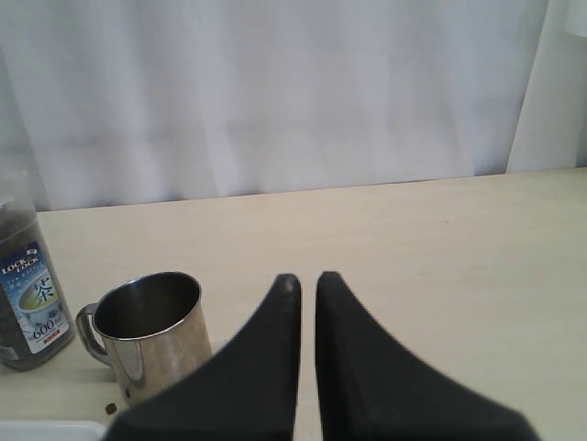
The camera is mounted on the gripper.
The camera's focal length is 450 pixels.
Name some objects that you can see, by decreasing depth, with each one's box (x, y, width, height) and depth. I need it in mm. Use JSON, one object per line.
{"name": "stainless steel mug", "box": [76, 272, 136, 132], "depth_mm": 400}
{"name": "plastic tea bottle", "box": [0, 170, 73, 200], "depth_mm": 400}

